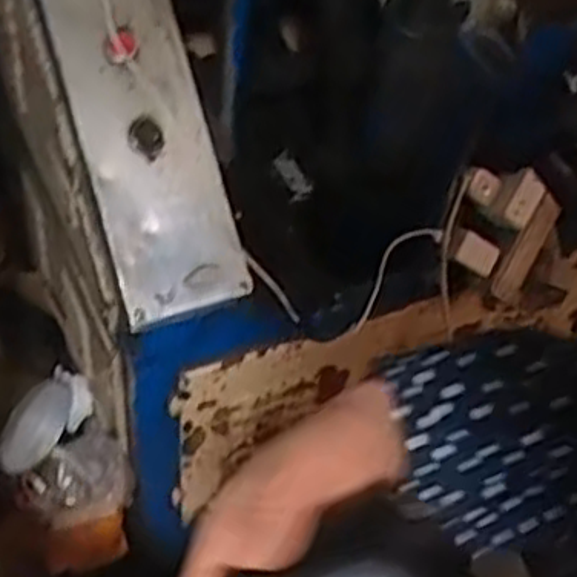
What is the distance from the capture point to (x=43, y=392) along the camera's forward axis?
3.584 ft

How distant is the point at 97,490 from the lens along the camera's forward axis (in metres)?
1.087

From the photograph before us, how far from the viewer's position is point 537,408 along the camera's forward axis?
0.408 metres

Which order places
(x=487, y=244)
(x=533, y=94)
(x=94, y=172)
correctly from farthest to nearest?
(x=487, y=244) > (x=94, y=172) > (x=533, y=94)

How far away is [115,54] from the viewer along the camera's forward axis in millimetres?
894

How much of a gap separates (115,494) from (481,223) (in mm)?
509

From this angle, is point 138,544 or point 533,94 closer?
point 533,94

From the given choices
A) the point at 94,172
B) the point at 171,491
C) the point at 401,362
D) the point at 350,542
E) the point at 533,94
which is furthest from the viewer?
the point at 171,491

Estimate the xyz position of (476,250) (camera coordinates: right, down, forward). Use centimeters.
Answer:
(20.0, -4.1, 102.6)

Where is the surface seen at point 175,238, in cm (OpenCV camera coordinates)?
(-11.1, -4.9, 93.3)

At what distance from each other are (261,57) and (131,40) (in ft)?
1.821

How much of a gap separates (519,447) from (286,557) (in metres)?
0.120

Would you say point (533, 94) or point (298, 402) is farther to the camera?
point (298, 402)

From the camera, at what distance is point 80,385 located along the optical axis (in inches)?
45.57

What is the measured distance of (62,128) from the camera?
919 mm

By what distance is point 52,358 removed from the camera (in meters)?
1.174

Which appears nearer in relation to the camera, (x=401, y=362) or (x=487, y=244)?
(x=401, y=362)

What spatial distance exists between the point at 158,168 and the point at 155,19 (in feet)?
0.484

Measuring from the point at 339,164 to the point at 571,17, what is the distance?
408 mm

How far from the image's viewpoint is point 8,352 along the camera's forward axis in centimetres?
114.9

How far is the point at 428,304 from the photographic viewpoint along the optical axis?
1067 millimetres

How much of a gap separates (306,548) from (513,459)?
0.360ft

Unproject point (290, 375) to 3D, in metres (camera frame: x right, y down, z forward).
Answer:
(0.002, 0.094, 1.053)
